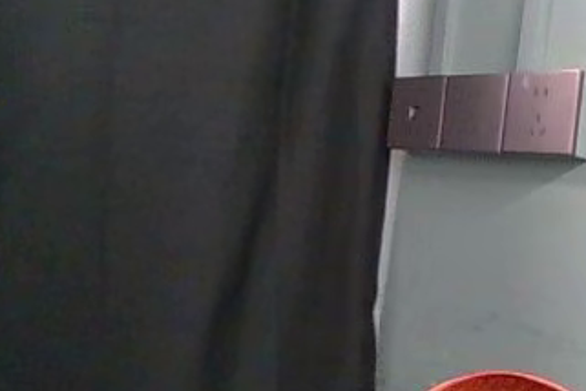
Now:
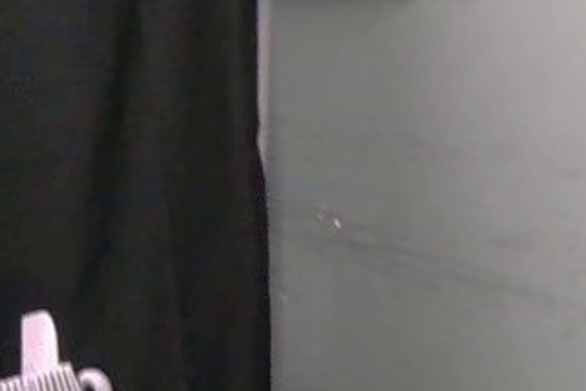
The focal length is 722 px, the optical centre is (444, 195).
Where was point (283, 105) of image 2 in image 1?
[402, 276]
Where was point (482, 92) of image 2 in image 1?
out of view
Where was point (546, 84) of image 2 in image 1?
out of view
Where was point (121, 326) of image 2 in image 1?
out of view
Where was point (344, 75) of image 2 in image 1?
[465, 254]
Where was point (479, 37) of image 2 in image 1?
out of view
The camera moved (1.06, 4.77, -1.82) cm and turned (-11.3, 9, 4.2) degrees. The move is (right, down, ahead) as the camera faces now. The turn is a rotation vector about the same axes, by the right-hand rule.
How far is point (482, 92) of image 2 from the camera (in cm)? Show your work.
Match in image 1: out of view, so can't triangulate
Depth ~ 75.6 cm
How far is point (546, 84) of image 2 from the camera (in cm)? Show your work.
Match in image 1: out of view, so can't triangulate
Depth ~ 71.8 cm
